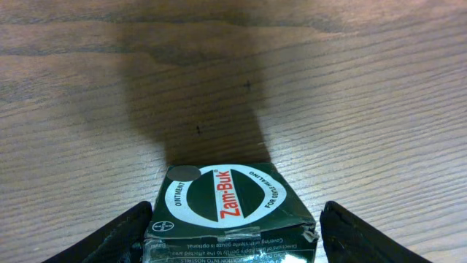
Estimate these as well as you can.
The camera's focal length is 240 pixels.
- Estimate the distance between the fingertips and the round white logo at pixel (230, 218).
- 0.7 cm.
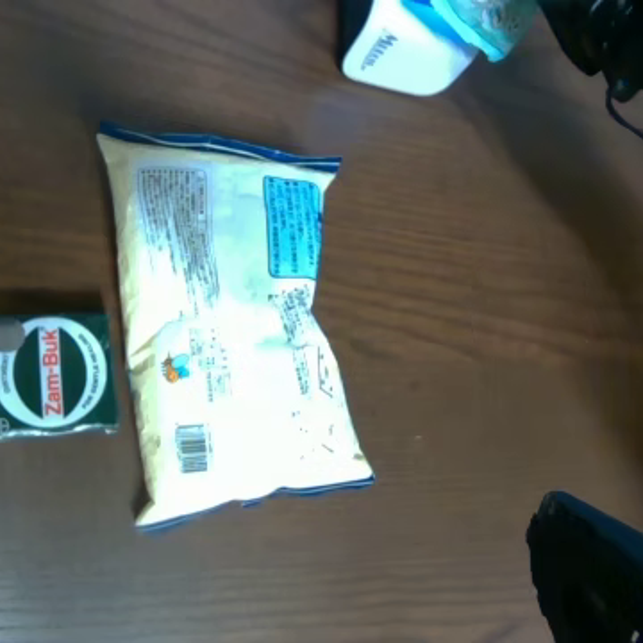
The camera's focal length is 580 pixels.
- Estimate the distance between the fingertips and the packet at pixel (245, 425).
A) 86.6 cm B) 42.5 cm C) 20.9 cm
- C)
